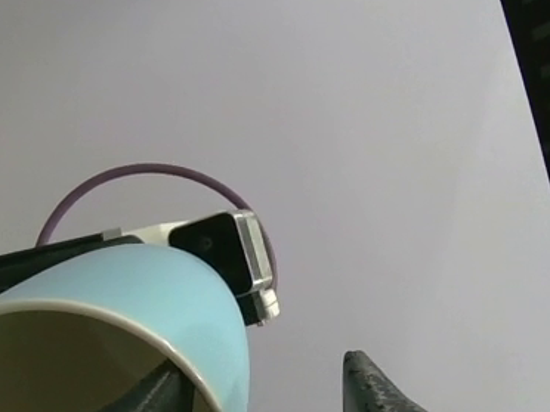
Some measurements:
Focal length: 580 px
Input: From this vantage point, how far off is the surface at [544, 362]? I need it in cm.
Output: The camera is 82.5 centimetres from the surface at [544, 362].
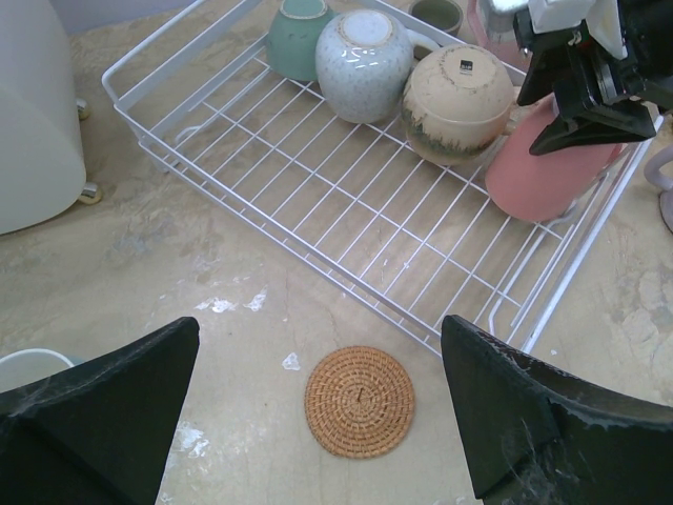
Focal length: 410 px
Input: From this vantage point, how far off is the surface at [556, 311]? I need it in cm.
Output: The camera is 41.0 centimetres from the surface at [556, 311].
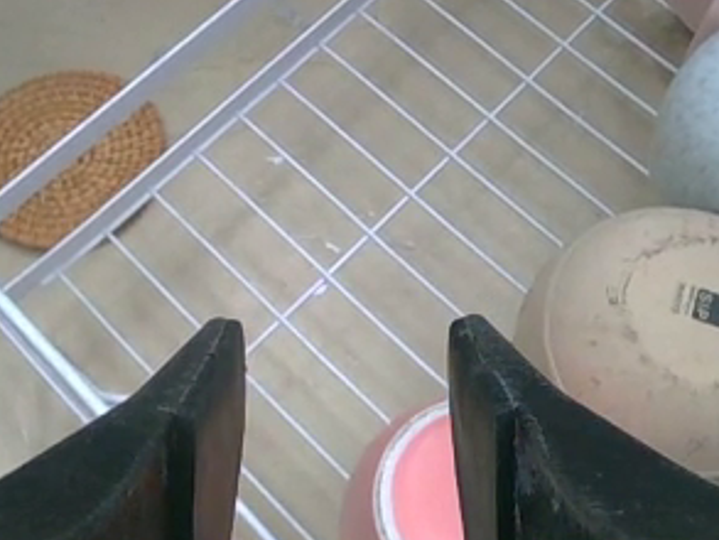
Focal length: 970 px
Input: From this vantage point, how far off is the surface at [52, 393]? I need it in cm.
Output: The camera is 42.7 centimetres from the surface at [52, 393].
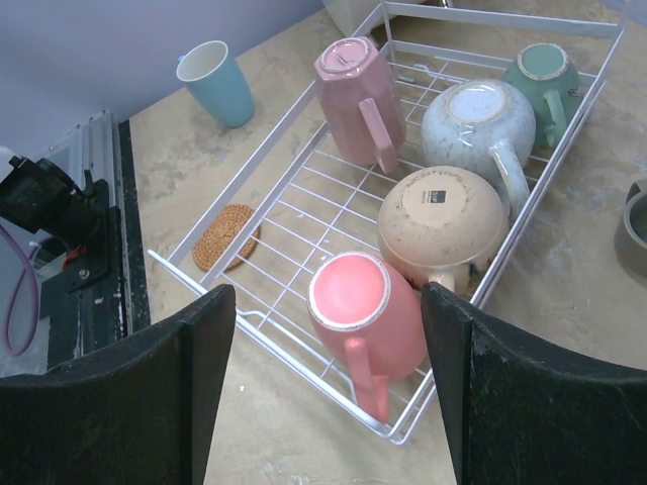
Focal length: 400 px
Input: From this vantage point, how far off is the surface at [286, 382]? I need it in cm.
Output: The camera is 40.0 centimetres from the surface at [286, 382].
